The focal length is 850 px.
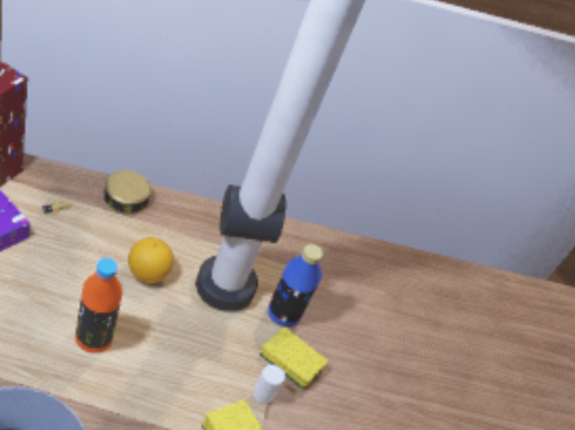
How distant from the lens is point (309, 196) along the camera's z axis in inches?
81.99

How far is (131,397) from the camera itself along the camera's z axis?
4.246ft

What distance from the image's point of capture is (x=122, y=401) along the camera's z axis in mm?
1285

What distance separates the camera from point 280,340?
4.663 feet

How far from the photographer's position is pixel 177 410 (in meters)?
1.303

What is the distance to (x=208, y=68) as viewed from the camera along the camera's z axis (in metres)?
1.841
